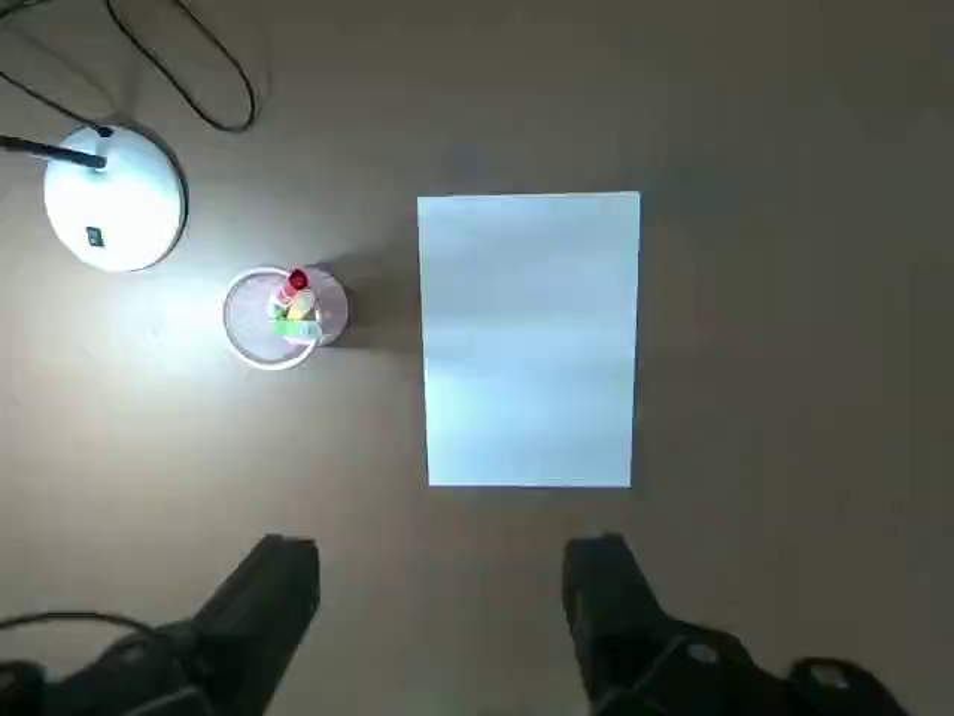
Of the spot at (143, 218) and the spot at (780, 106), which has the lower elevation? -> the spot at (780, 106)
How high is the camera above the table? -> ~57.6 centimeters
